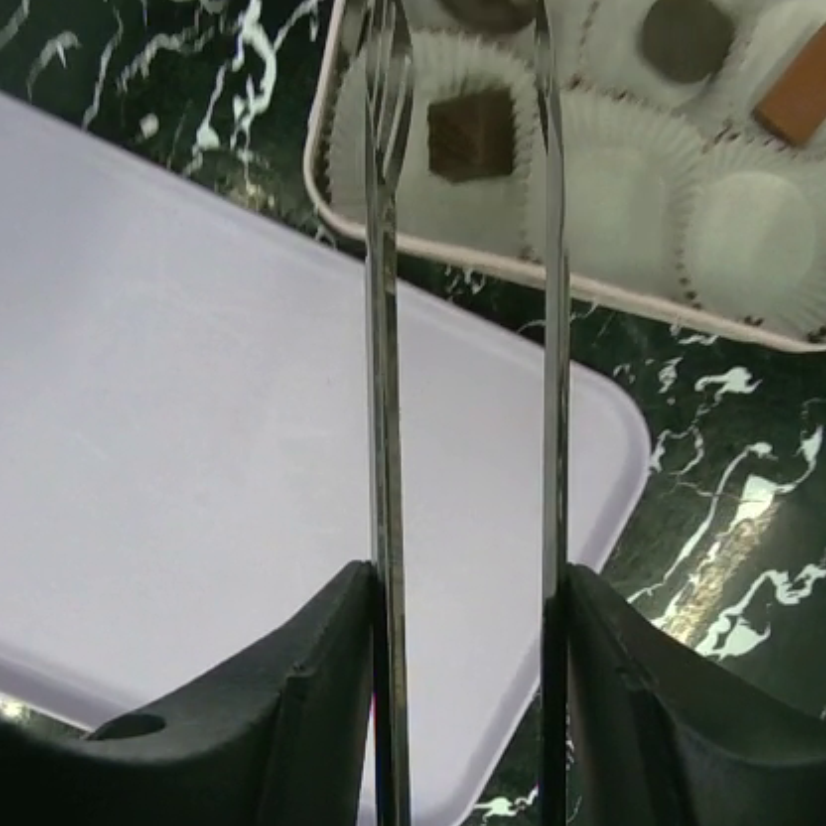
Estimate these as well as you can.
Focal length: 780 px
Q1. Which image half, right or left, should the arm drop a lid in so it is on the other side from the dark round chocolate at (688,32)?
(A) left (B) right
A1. (A) left

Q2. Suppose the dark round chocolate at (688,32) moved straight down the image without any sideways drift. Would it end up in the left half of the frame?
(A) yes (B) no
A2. (B) no

